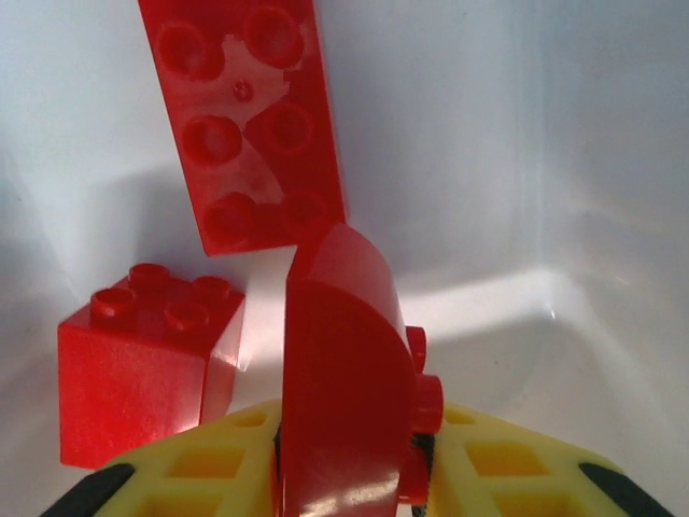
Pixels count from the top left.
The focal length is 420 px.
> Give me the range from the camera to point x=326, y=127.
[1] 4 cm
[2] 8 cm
[2] 8 cm
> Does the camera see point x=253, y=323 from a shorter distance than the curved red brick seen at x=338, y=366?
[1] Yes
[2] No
[2] No
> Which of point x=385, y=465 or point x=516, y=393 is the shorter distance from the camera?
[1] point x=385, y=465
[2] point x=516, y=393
[1] point x=385, y=465
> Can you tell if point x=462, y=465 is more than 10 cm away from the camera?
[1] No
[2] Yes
[1] No
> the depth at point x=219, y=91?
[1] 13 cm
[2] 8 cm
[2] 8 cm
